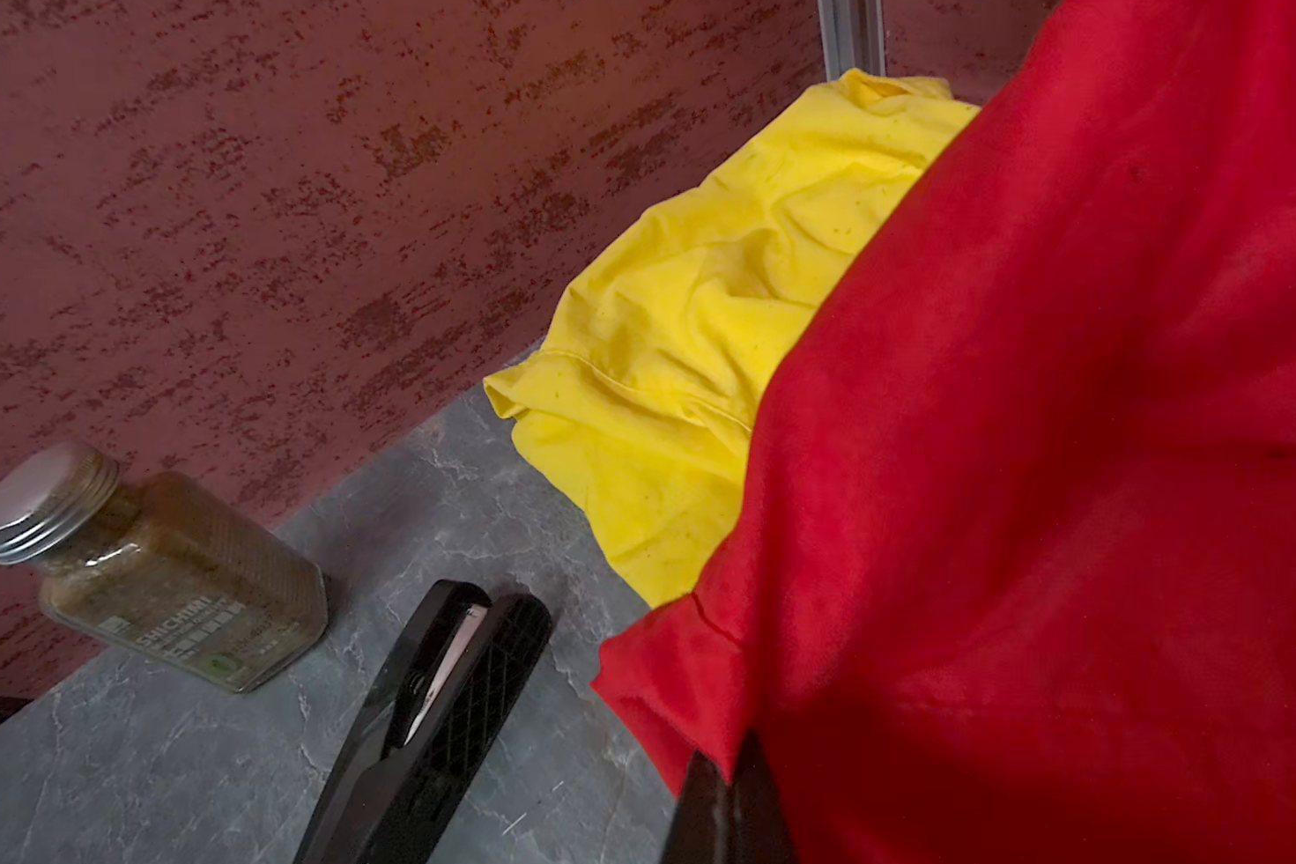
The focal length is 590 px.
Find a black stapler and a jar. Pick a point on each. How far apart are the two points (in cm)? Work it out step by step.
Black stapler: pixel (466, 651), depth ≈ 22.2 cm
Jar: pixel (166, 577), depth ≈ 23.5 cm
Gap in the image plane ≈ 12.6 cm
Depth gap = 23.5 − 22.2 = 1.3 cm
Straight-line distance = √(gap in the image plane² + depth gap²) = √(12.6² + 1.3²) = 12.7 cm
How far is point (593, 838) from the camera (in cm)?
19.9
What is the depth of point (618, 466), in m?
0.270
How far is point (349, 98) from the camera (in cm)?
32.8
